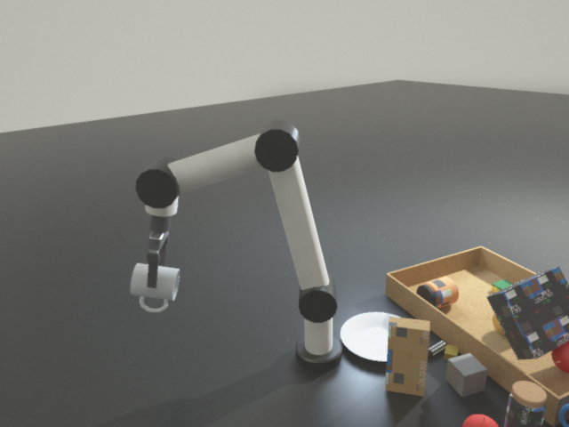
**Next, the distance between the box at (539, 314) and the jar at (525, 406).**
12.3 in.

**Estimate depth: the mug at (161, 288).**
44.5 in.

**What's the as-the-crow-flies distance from point (463, 367) to the mug at (161, 288)?**
29.0 in.

**Estimate depth: the box at (539, 314).**
43.8 in.

**Which is farther away in this picture, point (534, 376) or the jar at (525, 406)?**
Point (534, 376).

**How much is the distance from point (489, 354) to point (302, 300)?**
18.5 in.

**Tell me if point (489, 354) is farther away than point (257, 179).**
No.

